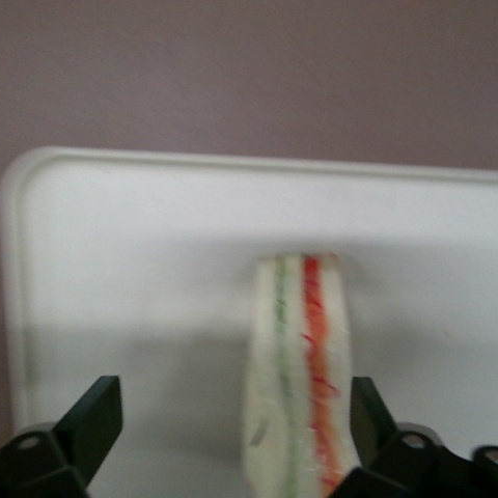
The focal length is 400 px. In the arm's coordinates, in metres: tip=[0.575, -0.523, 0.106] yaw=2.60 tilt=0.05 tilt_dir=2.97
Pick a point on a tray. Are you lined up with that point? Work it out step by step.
Tray: at (132, 249)
Going straight down, the gripper lands at: (242, 313)
Offset right in the picture ≈ -0.067 m
Offset up in the picture ≈ 0.044 m
Picture right, in the arm's axes = (cos(yaw), sin(yaw)) = (cos(2.60), sin(2.60)) = (-0.857, 0.516)
Picture up, in the arm's axes = (-sin(yaw), cos(yaw)) = (-0.516, -0.857)
Move = offset right * picture right + offset up * picture up = -0.067 * (-0.857, 0.516) + 0.044 * (-0.516, -0.857) = (0.035, -0.072) m
New position = tip + move = (0.575, -0.523) + (0.035, -0.072) = (0.610, -0.595) m
Distance to move = sqrt(0.035^2 + (-0.072)^2) = 0.080 m
Lined up (within 0.02 m)? 0.080 >= 0.02, so no
